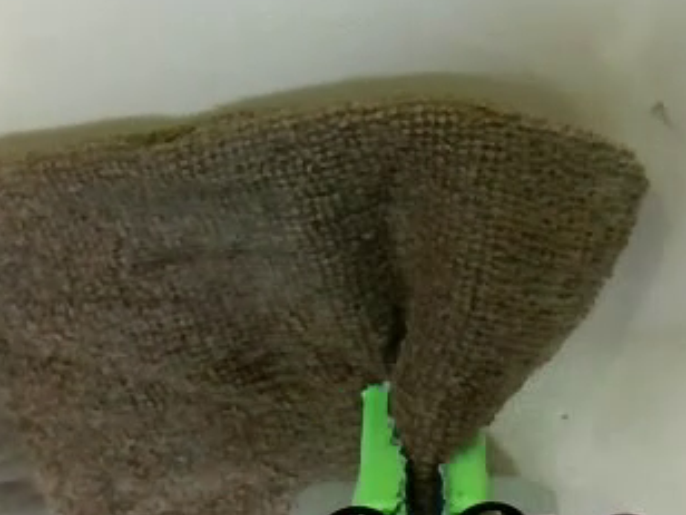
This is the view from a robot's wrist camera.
Operator: Work out how far point <43, 475> is from the camera's viewpoint. (in mm) Format: JSON
Robot: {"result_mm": 173}
Operator: Please compare point <277, 5> and point <217, 415> and say which is nearer to the camera. Format: JSON
Robot: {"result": "point <277, 5>"}
Operator: Which lies at the greater depth: point <297, 306> or point <295, 489>? Format: JSON
Robot: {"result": "point <295, 489>"}
Operator: What's the range from the camera to point <326, 313>? (in mm) Format: JSON
Robot: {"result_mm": 142}
Operator: What distance is there between point <277, 5> and point <43, 475>? (in mm) Format: JSON
Robot: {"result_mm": 117}
